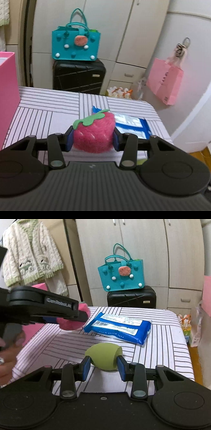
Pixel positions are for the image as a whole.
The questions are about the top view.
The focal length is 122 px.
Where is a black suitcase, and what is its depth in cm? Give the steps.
Location: (79, 76)
Edge pixels: (52, 76), (104, 76)
Apparent size = 104 − 52 = 52 px
Physical size ≈ 35.0 cm
Distance from the camera = focal length × physical size / apparent size = 122 × 35.0 / 52 = 82.1 cm
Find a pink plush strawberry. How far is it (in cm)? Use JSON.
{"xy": [93, 131], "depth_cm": 13.5}
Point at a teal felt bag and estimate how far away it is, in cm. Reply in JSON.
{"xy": [76, 47], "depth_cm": 70.1}
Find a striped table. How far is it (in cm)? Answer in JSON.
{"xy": [45, 117], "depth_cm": 22.3}
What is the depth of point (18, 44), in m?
0.84
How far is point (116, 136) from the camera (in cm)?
12.3
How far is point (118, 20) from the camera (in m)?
0.76
